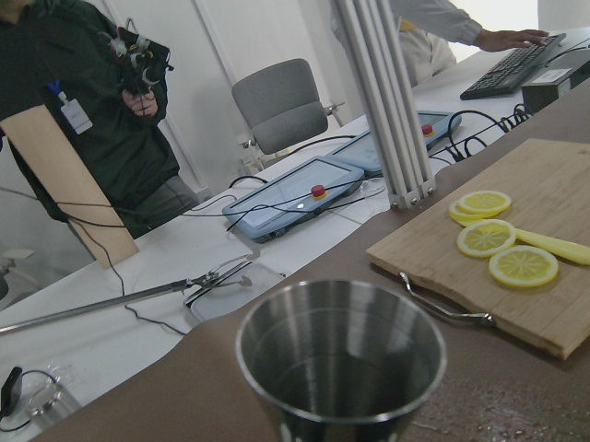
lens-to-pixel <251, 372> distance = 0.205 meters
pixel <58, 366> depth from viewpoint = 0.745 meters
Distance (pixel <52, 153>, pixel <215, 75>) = 1.583 meters
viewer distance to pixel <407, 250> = 0.495 meters
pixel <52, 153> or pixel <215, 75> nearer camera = pixel <52, 153>
